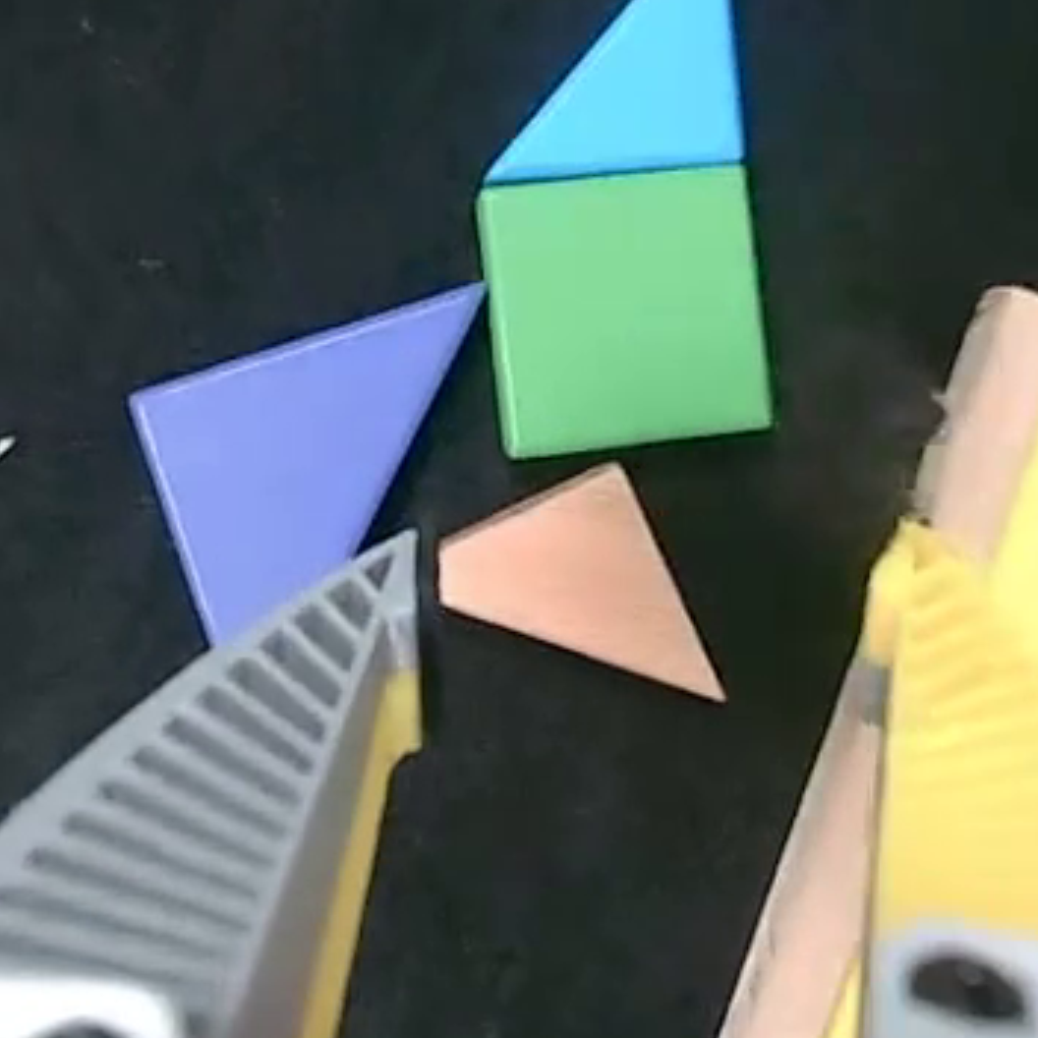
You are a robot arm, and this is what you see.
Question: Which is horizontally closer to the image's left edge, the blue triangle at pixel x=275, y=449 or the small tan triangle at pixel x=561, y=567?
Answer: the blue triangle

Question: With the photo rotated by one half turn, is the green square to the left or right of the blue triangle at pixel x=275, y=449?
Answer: left

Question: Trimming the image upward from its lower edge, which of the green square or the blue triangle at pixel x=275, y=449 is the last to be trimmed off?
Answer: the green square

